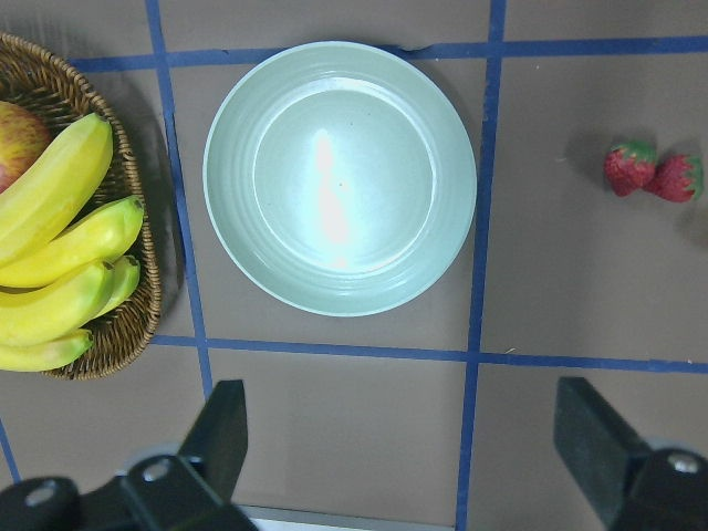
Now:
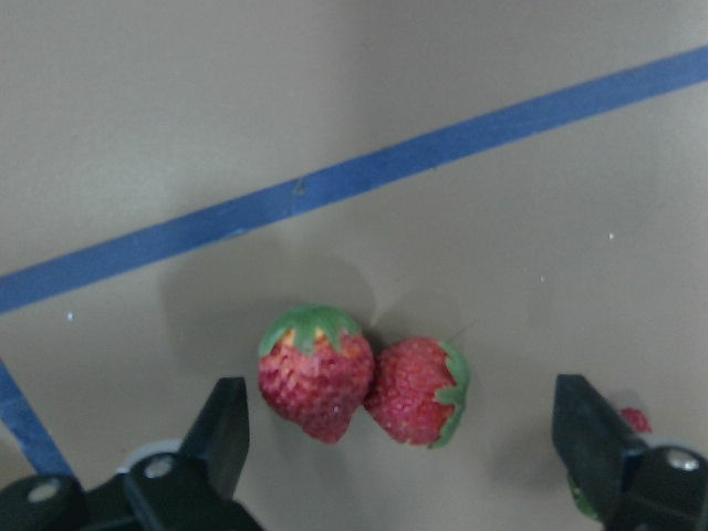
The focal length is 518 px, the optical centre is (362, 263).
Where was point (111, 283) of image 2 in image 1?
[560, 59]
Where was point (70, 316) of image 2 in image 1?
[537, 67]
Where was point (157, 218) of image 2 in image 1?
[593, 37]
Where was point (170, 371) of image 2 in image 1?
[561, 108]
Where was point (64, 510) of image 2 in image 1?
on the gripper
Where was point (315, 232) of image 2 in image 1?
[652, 65]
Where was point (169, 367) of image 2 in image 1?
[561, 106]
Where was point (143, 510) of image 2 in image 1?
on the gripper
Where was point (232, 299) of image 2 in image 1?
[603, 84]
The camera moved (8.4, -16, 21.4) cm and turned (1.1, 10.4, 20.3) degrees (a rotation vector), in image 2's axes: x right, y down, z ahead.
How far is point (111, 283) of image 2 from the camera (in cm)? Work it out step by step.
In image 1: (560, 59)
Lens distortion: small
With the camera's turn undone = (560, 59) rotated by (-1.1, -10.4, -20.3) degrees = (383, 40)
Parallax in x = 383 - 111 = 272 px
Pixels from centre = 383 - 362 = 21 px
Depth = (focal length × move right - pixels from centre × move ahead) / parallax = (518 × 8.4 - 21 × 21.4) / 272 = (4351.2 - 449.4) / 272 = 3901.8 / 272 = 14.3 cm
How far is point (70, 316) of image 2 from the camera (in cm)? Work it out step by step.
In image 1: (537, 67)
Lens distortion: small
With the camera's turn undone = (537, 67) rotated by (-1.1, -10.4, -20.3) degrees = (365, 53)
Parallax in x = 365 - 70 = 295 px
Pixels from centre = 365 - 362 = 3 px
Depth = (focal length × move right - pixels from centre × move ahead) / parallax = (518 × 8.4 - 3 × 21.4) / 295 = (4351.2 - 64.2) / 295 = 4287 / 295 = 14.5 cm
